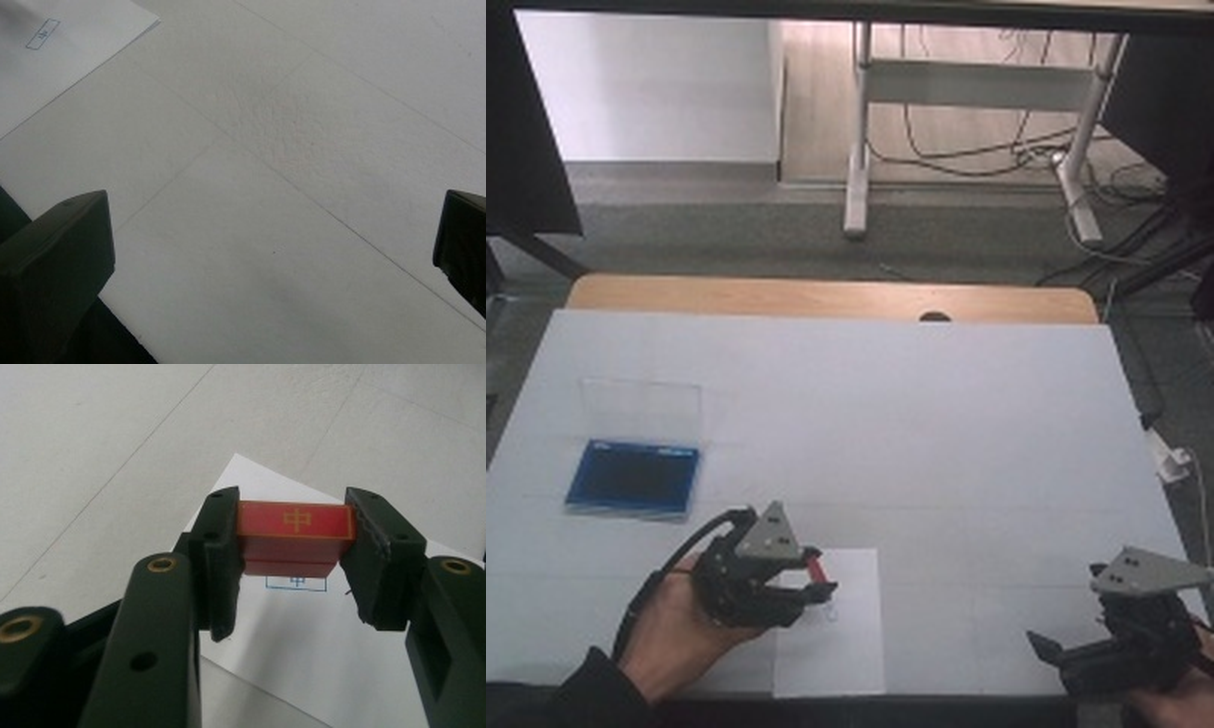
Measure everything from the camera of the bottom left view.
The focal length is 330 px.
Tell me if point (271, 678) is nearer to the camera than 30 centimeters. yes
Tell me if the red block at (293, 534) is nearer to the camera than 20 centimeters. yes
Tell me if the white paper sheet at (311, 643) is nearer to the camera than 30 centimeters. yes
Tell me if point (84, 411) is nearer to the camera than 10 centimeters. no
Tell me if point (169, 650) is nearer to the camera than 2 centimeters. no
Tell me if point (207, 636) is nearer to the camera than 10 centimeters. no
